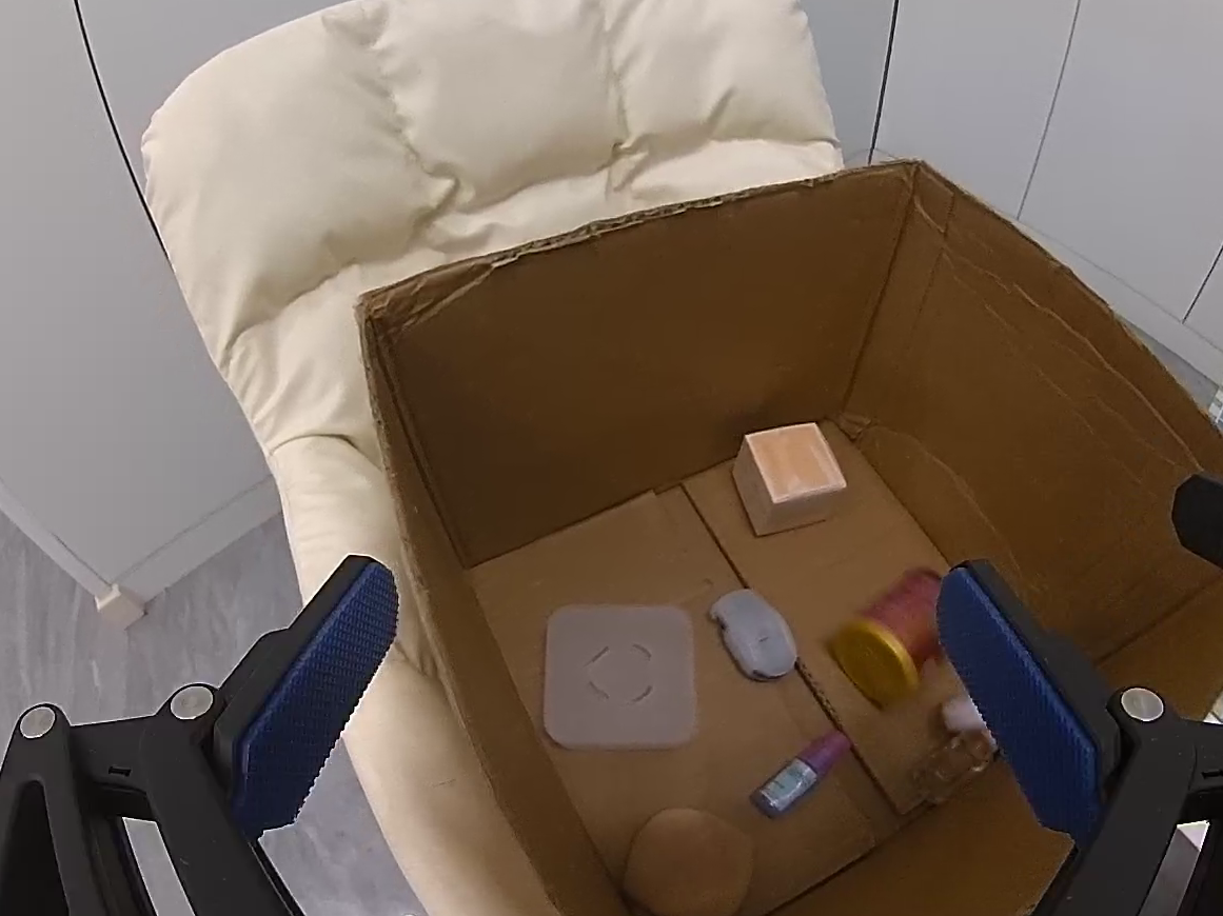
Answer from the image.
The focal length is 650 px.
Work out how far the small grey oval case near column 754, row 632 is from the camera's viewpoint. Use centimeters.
33.9 centimeters.

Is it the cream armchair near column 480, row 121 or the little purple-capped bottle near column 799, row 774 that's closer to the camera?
The little purple-capped bottle.

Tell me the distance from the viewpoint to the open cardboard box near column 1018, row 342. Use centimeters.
30.4 centimeters.

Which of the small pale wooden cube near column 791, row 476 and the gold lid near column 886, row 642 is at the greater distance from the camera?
The small pale wooden cube.

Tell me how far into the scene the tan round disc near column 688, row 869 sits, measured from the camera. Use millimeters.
251 millimeters.

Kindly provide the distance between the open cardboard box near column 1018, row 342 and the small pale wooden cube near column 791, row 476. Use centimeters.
15.4 centimeters.

